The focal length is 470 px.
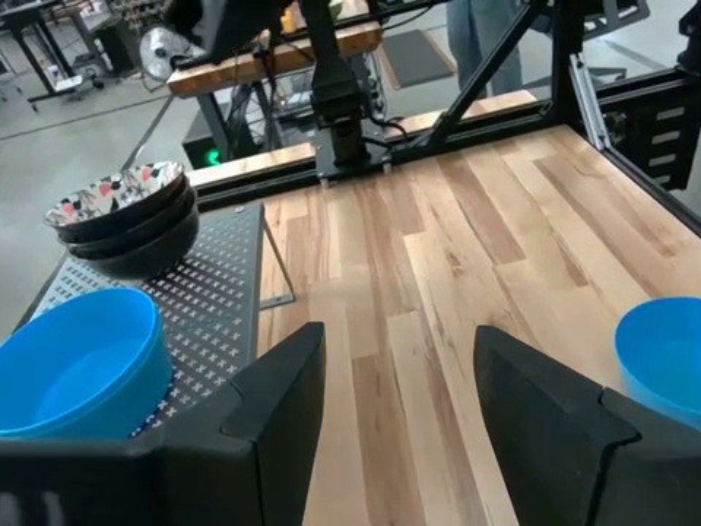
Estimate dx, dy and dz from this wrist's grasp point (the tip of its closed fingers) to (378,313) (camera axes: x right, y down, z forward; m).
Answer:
(0.020, 0.038, 0.436)

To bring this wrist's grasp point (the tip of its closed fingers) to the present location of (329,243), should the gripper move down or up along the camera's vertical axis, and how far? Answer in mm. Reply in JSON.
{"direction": "up", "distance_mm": 48}

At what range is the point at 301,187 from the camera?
83.5 centimetres

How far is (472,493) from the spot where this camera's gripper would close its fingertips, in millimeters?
309

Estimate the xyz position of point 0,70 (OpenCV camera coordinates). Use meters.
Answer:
(-3.824, -2.103, 5.267)

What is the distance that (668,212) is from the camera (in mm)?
562

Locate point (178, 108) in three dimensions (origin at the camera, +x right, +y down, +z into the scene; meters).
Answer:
(-1.530, -1.377, 4.272)

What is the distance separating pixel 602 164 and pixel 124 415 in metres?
0.68

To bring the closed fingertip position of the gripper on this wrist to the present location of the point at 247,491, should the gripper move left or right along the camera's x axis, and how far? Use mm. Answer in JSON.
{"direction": "left", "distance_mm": 25}

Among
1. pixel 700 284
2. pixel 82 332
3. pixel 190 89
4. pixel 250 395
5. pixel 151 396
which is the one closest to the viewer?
pixel 250 395

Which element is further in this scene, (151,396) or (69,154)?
(69,154)

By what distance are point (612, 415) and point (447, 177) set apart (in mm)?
711

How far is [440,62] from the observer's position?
3.63 m

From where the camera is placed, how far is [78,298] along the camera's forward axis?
0.35 m

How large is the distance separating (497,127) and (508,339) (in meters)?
0.79

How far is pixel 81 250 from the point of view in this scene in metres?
0.38

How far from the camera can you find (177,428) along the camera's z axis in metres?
0.06

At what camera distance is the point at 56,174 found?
3.71 meters

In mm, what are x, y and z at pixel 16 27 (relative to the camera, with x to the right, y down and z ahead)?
(-3329, -2356, 4805)

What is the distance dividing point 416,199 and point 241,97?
5.668ft

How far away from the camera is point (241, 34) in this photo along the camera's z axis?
341 millimetres

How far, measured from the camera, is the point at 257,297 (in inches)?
15.85

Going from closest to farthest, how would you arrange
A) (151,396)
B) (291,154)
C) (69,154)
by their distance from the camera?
(151,396)
(291,154)
(69,154)

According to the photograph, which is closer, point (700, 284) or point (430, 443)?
point (430, 443)

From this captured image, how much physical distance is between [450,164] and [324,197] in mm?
215

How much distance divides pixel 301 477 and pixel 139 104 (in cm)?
529.8

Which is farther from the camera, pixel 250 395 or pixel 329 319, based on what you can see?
pixel 329 319
